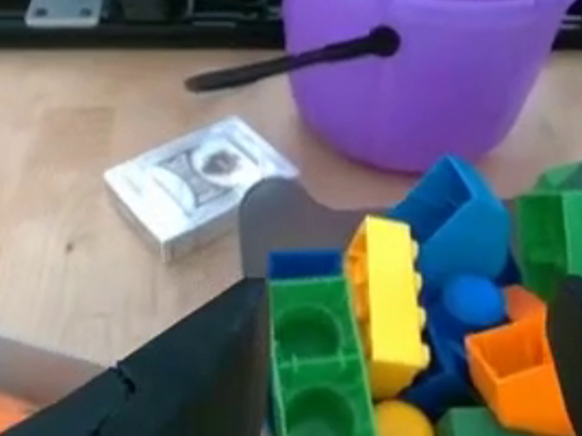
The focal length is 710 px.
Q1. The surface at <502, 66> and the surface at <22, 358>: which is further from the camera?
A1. surface at <502, 66>

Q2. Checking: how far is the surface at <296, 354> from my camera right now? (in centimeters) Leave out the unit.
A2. 25.8

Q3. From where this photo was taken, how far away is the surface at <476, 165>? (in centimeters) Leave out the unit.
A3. 44.4

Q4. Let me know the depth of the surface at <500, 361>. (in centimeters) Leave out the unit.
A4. 26.2

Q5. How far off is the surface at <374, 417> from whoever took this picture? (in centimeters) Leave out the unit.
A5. 23.9

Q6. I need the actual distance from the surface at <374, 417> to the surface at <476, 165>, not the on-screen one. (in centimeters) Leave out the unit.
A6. 24.5

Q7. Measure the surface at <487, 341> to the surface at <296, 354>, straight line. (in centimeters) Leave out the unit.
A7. 7.2

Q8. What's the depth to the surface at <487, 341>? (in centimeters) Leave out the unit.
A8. 26.4

